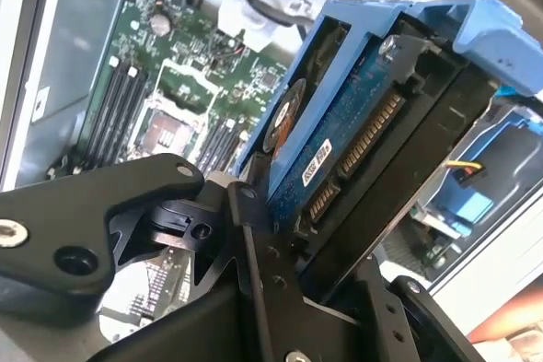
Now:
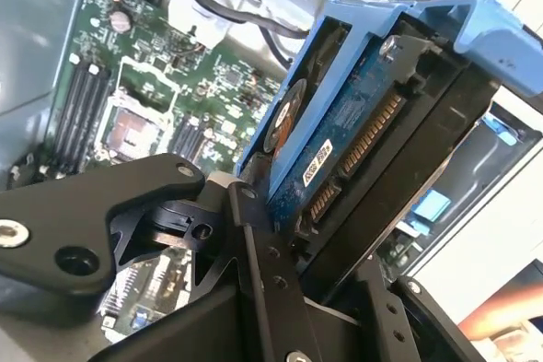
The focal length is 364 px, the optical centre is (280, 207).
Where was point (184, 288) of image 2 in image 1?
hidden
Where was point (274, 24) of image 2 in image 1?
hidden
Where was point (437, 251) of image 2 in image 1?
[478, 252]
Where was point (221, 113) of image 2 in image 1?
[256, 115]
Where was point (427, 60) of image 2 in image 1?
on the gripper
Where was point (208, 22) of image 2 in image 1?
[257, 25]
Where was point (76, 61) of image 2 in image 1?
[115, 64]
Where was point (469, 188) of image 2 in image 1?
[511, 190]
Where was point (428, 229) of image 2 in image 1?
[470, 231]
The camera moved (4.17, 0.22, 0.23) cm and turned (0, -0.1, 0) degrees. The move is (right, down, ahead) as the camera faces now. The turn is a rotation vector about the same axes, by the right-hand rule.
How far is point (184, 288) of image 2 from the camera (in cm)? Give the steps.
In image 1: hidden, so can't triangulate
Estimated depth ≈ 48.9 cm
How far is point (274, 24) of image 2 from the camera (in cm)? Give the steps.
In image 1: hidden, so can't triangulate
Estimated depth ≈ 30.4 cm
